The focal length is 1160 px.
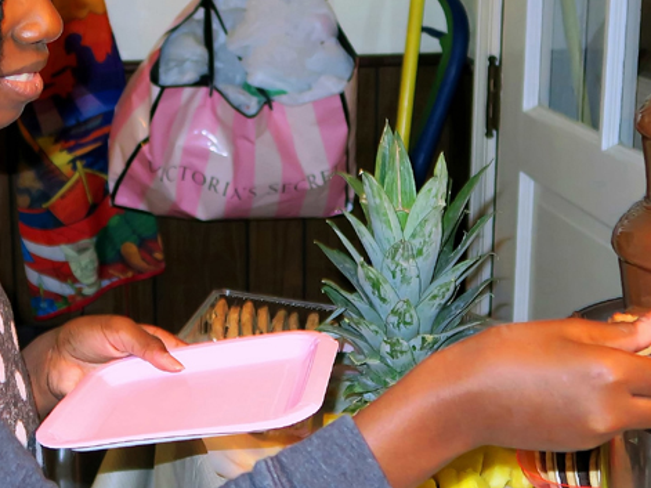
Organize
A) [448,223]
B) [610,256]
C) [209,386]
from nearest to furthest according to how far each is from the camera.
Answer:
[209,386]
[448,223]
[610,256]

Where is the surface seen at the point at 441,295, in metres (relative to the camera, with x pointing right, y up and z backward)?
(0.12, -0.05, -1.24)

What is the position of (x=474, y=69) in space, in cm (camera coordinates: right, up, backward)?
(32, 37, -248)

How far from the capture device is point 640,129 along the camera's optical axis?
2.97ft

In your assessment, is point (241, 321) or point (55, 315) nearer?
point (241, 321)

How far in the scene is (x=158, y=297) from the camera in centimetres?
257

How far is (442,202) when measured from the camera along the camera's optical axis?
121cm

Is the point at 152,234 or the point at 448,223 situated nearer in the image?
the point at 448,223

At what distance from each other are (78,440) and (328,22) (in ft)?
5.16

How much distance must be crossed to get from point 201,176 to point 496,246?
60 centimetres

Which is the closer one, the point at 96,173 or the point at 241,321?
the point at 241,321

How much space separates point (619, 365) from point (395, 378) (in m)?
0.52

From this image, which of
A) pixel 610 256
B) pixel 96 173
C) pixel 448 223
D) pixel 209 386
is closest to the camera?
pixel 209 386

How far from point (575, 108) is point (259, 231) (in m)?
0.77

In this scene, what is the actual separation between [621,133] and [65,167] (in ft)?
3.58

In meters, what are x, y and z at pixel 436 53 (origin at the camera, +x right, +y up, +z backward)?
(0.24, 0.42, -2.55)

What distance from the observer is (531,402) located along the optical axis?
29.2 inches

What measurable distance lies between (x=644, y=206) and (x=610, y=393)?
23cm

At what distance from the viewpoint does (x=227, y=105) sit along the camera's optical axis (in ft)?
7.41

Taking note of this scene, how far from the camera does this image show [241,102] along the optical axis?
2.24 m

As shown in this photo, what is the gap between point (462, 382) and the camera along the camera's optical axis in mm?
739

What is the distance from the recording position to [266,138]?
89.6 inches

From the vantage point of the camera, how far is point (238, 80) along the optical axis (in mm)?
2267
